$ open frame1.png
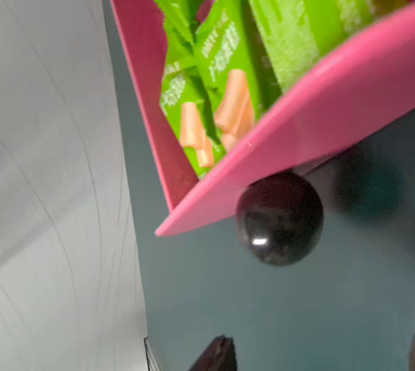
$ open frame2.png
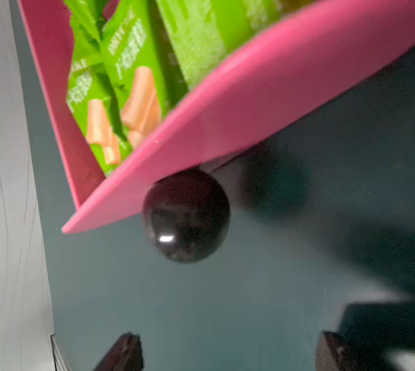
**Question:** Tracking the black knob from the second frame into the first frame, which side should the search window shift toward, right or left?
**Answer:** right

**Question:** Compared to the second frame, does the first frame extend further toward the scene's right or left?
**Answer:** left

